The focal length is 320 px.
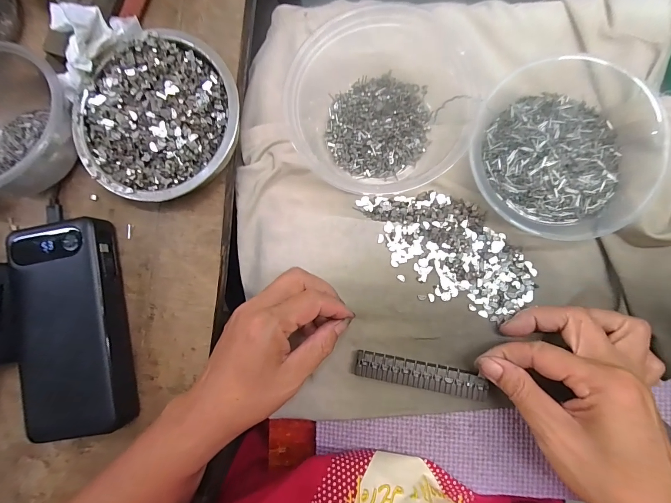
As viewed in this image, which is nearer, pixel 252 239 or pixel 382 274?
pixel 382 274

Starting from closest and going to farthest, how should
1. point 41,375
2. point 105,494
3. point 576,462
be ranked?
point 576,462
point 105,494
point 41,375

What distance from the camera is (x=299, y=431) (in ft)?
0.887

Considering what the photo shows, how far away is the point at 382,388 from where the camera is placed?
249 millimetres

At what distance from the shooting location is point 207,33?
0.838ft

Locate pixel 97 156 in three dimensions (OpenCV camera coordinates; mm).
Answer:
(-177, -71, 237)

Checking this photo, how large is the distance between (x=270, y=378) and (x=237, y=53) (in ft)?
0.805

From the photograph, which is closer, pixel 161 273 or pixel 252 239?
pixel 161 273

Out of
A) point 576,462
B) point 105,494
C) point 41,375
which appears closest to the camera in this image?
point 576,462

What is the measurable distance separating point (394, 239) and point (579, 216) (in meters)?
0.128

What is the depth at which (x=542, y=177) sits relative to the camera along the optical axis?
0.228 metres

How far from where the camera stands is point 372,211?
0.268 m

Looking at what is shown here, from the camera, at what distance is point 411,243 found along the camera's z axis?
0.255 metres

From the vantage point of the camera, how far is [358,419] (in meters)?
0.254

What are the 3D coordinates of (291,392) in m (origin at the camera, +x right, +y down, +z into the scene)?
(-0.029, 0.093, 0.212)

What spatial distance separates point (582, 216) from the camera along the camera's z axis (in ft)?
0.725

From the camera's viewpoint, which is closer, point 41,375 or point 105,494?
point 105,494

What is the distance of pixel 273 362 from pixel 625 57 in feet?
1.128

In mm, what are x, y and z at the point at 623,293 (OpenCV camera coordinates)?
(206, 30, 228)

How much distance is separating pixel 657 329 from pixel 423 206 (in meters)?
0.180

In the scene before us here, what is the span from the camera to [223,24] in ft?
0.834

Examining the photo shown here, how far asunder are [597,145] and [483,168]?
0.082 metres

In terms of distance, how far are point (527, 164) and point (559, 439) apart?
17.7 centimetres
